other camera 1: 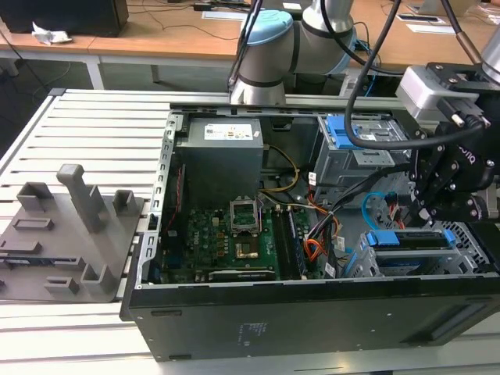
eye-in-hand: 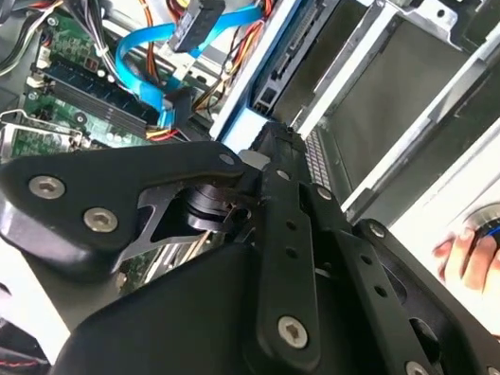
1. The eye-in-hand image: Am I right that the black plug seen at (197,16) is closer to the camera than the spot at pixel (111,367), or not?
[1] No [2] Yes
[1]
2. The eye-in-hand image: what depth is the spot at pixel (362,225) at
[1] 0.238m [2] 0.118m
[2]
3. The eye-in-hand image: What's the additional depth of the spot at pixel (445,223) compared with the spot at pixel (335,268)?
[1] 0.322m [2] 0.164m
[1]
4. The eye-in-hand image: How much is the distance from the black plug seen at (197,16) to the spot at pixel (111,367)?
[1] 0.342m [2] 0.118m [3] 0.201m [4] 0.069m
[2]
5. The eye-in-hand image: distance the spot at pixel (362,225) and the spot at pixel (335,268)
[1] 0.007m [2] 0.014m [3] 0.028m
[3]
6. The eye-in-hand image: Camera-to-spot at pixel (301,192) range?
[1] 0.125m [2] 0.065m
[1]
